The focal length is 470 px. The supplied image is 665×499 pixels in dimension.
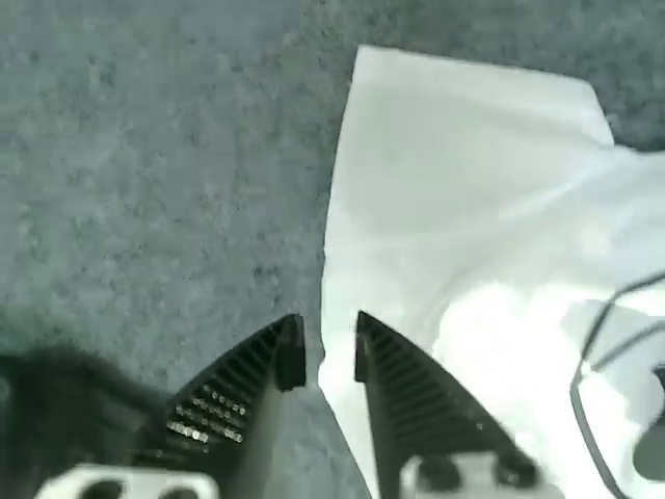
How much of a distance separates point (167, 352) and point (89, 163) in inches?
4.12

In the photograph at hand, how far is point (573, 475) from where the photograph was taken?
8.44 inches

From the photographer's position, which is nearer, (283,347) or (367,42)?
(283,347)

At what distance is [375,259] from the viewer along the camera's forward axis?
22.6 centimetres

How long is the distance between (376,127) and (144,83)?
119 millimetres

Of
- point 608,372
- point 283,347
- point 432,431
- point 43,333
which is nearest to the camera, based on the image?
point 432,431

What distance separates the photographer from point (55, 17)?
0.800 feet

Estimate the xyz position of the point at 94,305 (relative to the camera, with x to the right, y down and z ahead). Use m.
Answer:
(-0.121, 0.028, 0.242)

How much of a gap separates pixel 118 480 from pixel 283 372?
0.050 meters

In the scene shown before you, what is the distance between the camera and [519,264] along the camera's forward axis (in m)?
0.218

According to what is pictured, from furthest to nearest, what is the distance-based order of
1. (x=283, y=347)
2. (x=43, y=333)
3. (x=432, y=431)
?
(x=43, y=333)
(x=283, y=347)
(x=432, y=431)

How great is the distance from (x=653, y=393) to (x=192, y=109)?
10.00 inches

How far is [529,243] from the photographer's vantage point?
0.716ft

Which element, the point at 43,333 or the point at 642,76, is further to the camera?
the point at 43,333

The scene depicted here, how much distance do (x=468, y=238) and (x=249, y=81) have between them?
0.131 m

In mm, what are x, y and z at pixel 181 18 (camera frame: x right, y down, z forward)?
(-75, -117, 237)

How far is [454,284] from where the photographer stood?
0.695ft

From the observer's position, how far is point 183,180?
23.7 cm

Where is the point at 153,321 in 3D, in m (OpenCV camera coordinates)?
(-0.090, 0.036, 0.239)

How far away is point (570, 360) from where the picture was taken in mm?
214

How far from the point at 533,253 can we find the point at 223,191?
0.496ft

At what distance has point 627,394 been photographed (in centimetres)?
21.2
